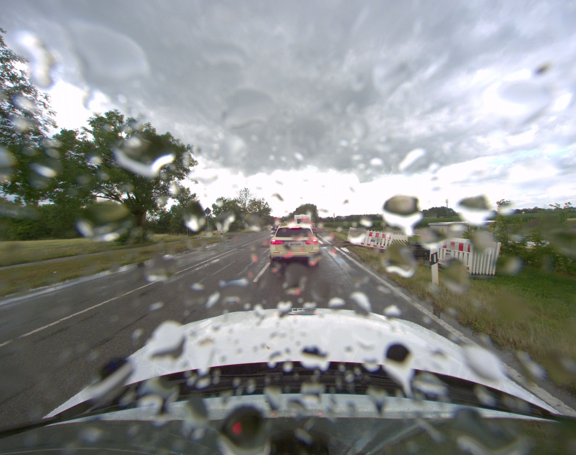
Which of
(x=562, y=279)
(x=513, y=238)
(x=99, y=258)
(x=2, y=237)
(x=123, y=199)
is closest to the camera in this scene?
(x=562, y=279)

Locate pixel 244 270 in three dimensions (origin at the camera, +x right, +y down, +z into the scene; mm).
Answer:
(-1426, 1382, 7707)

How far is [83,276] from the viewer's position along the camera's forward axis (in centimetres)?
833

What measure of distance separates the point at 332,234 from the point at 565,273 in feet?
73.1

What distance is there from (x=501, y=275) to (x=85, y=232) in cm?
8679

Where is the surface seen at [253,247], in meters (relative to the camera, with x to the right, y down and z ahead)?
(-2.24, 1.26, 15.11)

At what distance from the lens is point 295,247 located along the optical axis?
772 cm

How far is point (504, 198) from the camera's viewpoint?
26.6 ft

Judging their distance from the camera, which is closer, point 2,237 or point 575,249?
point 575,249

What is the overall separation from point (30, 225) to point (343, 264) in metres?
89.6

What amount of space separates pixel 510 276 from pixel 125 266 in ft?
47.3

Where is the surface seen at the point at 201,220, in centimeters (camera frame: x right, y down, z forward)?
(-2647, -207, 7188)

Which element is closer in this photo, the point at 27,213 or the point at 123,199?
the point at 123,199

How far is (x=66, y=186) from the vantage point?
17.9 metres

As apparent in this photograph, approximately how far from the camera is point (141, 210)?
78.6ft

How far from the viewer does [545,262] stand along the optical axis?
22.2 ft

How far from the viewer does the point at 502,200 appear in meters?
8.15

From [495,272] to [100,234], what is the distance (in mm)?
83285

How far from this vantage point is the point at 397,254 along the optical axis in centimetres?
1228

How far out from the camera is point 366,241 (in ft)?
53.5

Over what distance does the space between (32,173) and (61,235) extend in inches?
2841

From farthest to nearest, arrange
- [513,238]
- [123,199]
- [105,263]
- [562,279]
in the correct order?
[123,199] > [105,263] > [513,238] > [562,279]

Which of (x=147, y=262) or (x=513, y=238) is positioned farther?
(x=147, y=262)
